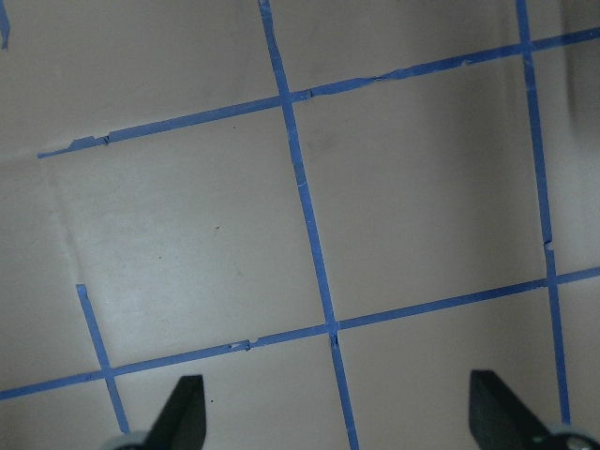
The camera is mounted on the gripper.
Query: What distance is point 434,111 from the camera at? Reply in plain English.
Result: From where the picture was taken, point 434,111 is about 42.7cm away.
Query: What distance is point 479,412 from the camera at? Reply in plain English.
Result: From where the picture was taken, point 479,412 is about 13.7cm away.
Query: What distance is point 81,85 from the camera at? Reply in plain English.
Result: From where the picture was taken, point 81,85 is about 41.5cm away.
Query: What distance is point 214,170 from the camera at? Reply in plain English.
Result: From where the picture was taken, point 214,170 is about 43.2cm away.
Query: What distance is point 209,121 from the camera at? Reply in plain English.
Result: From where the picture was taken, point 209,121 is about 42.4cm away.
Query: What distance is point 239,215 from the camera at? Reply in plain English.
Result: From where the picture was taken, point 239,215 is about 44.1cm away.
